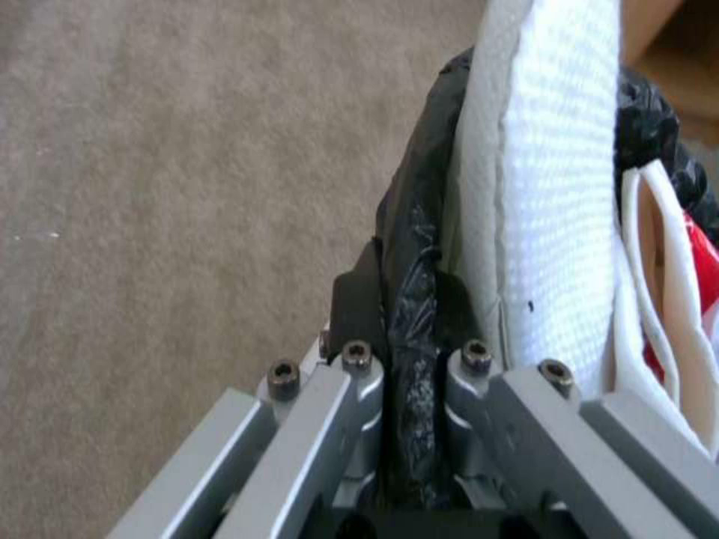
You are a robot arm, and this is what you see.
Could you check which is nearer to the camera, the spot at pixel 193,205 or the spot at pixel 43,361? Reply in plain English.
Between the spot at pixel 193,205 and the spot at pixel 43,361, the one more in the foreground is the spot at pixel 43,361.
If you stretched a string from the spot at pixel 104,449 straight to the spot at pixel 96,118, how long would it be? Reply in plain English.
Straight-line distance, the spot at pixel 104,449 to the spot at pixel 96,118: 314 mm.
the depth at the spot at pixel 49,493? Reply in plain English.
In camera coordinates, the spot at pixel 49,493 has a depth of 303 mm.
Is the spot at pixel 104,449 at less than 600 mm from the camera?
yes
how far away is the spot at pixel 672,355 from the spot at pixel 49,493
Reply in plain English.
As the crow flies, the spot at pixel 49,493 to the spot at pixel 672,355 is 427 mm.
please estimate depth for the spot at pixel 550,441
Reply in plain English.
From the viewpoint of this photo, the spot at pixel 550,441 is 64 mm away.
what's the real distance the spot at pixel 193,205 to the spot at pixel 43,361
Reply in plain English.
Taking depth into account, the spot at pixel 193,205 and the spot at pixel 43,361 are 188 mm apart.
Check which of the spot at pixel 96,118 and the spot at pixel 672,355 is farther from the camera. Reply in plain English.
Looking at the spot at pixel 96,118 and the spot at pixel 672,355, the one further back is the spot at pixel 96,118.
